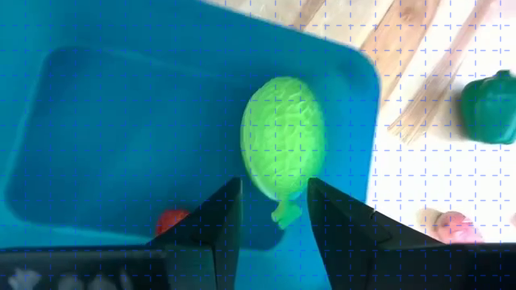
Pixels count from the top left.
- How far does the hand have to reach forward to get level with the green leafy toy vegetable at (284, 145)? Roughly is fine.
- Roughly 3cm.
